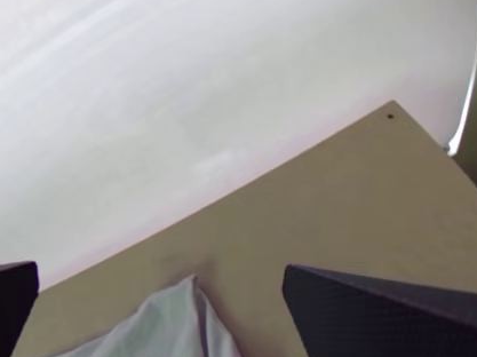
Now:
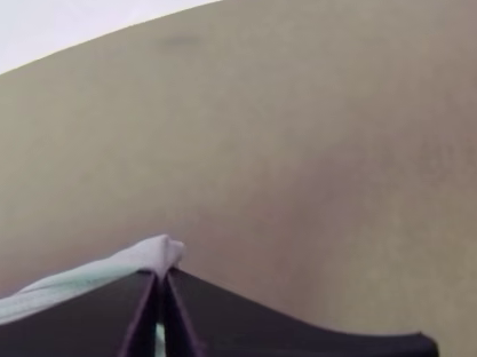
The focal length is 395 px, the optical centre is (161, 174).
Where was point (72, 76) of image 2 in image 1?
[105, 293]
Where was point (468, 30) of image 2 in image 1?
[383, 194]
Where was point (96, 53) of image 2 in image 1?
[116, 271]
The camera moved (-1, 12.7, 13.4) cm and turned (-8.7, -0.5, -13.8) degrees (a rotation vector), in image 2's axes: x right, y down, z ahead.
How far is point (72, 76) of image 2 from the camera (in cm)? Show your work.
Same point in image 1: (105, 293)
Lens distortion: too large to triangulate
Depth by eye ~ 29.8 cm
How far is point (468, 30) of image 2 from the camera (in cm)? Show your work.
Same point in image 1: (383, 194)
Lens distortion: too large to triangulate
Depth by eye ~ 21.0 cm
